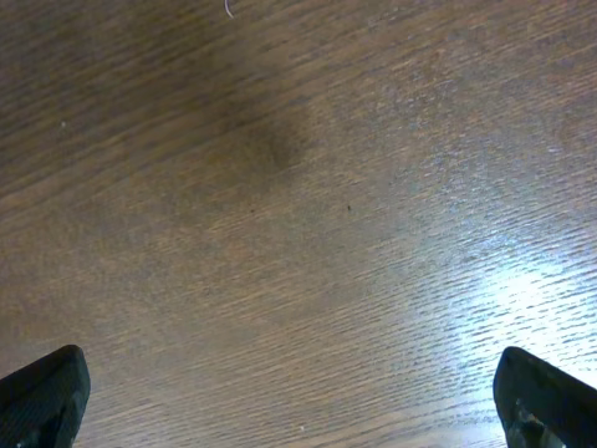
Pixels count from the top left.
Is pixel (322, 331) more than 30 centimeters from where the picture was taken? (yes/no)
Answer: No
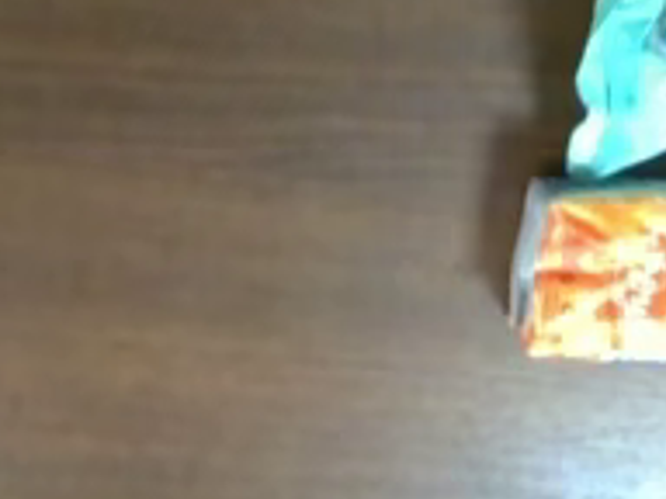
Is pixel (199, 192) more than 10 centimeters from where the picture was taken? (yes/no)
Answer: Yes
